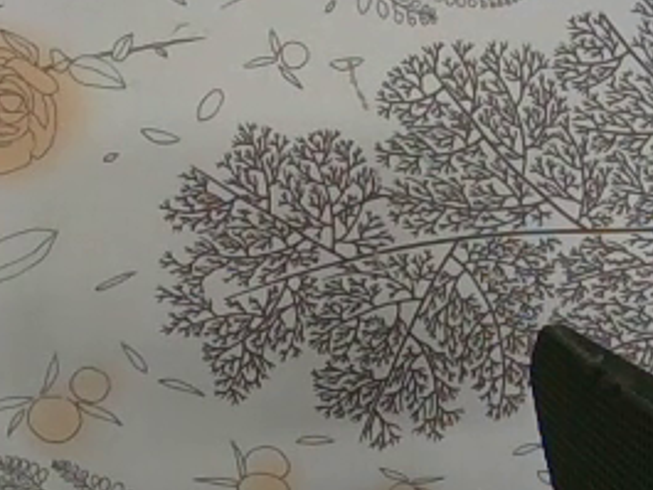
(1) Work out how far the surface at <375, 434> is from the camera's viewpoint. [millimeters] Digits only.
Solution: 209
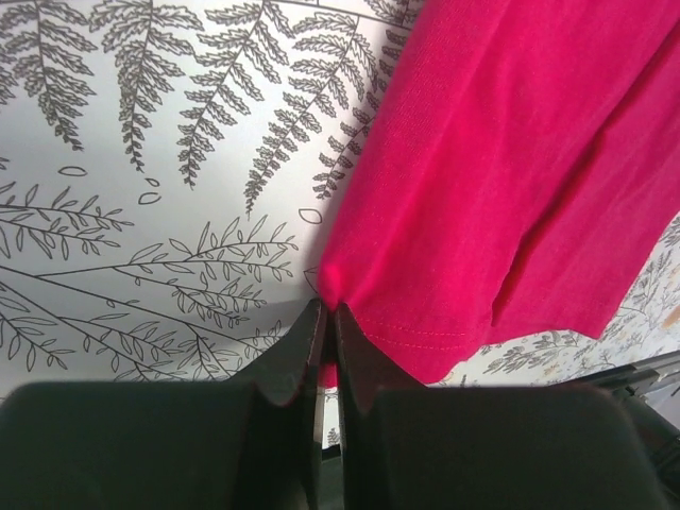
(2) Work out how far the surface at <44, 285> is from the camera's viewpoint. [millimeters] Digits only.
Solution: 100
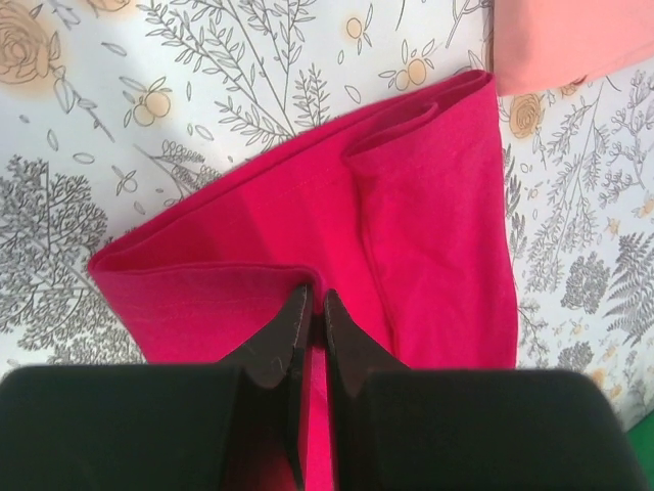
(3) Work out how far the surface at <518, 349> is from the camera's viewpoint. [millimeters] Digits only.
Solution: 335
